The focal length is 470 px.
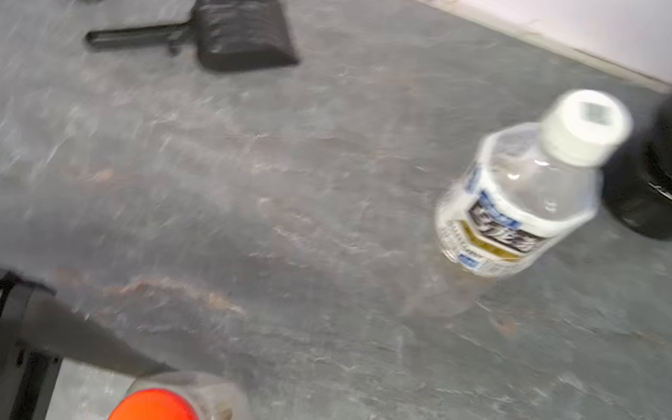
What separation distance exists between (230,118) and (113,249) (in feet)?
0.567

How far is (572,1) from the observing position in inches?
21.74

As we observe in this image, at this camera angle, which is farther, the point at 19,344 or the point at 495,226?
the point at 495,226

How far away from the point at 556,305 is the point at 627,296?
0.062 m

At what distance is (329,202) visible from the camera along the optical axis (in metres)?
0.454

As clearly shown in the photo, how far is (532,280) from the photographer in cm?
45.6

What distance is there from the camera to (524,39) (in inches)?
23.41

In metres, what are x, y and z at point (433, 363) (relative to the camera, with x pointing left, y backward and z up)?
(-0.074, -0.407, -0.116)

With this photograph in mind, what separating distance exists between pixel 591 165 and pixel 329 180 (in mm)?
243

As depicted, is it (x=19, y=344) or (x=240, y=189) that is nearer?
(x=19, y=344)

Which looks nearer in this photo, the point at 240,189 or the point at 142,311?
the point at 142,311

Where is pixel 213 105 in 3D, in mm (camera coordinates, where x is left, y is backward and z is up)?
(130, -481, 103)

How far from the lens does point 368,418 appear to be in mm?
377

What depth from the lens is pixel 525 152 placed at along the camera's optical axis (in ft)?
0.910

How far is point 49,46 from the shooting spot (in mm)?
477

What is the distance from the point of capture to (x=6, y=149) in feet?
1.357

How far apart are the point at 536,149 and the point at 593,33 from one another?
0.363 meters

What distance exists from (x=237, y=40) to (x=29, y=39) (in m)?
0.243

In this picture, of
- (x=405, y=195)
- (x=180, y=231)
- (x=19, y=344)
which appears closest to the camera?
(x=19, y=344)

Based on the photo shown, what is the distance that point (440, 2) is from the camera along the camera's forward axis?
0.603m

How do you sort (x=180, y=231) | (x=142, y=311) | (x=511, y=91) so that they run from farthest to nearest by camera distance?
(x=511, y=91)
(x=180, y=231)
(x=142, y=311)

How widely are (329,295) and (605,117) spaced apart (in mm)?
233

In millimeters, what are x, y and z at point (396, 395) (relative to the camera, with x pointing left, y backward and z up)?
(-43, -389, -137)
